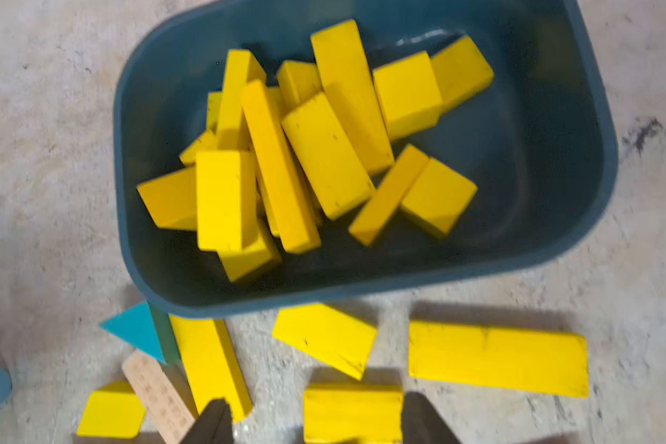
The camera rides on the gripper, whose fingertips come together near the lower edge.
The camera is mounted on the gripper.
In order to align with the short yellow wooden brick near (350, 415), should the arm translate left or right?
Right.
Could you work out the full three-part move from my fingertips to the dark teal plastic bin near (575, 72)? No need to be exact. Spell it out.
Right: twelve centimetres / up: seven centimetres / forward: twelve centimetres.
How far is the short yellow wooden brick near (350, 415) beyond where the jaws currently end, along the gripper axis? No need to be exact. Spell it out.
Eight centimetres.
